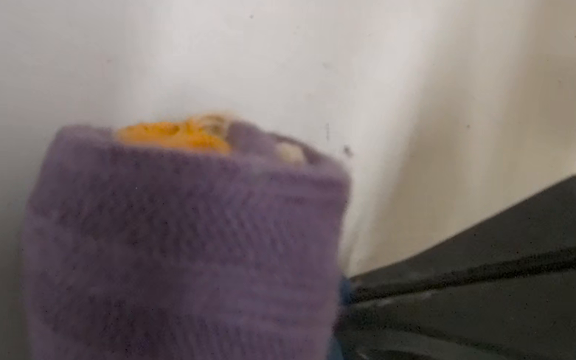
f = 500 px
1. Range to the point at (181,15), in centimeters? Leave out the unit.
10
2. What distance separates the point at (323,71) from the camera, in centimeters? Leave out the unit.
14
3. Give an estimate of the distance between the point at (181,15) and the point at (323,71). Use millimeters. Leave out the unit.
53
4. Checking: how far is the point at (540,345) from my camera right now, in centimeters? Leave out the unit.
13
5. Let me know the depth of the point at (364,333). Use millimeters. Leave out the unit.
148
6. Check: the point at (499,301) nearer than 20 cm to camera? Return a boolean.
true
